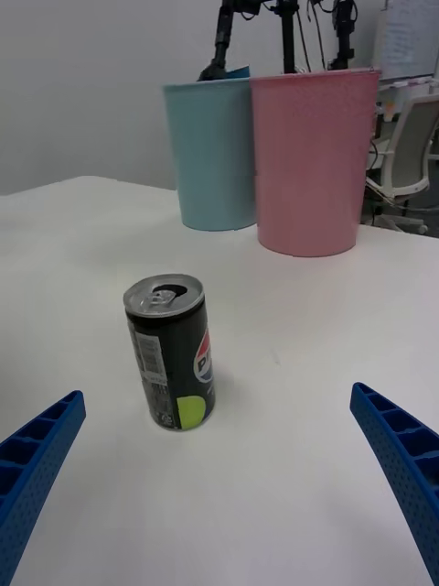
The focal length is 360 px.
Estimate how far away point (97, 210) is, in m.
0.766
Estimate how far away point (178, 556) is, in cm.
19.3
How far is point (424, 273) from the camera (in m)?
0.441
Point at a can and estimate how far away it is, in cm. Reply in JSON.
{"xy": [170, 352], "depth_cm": 22.7}
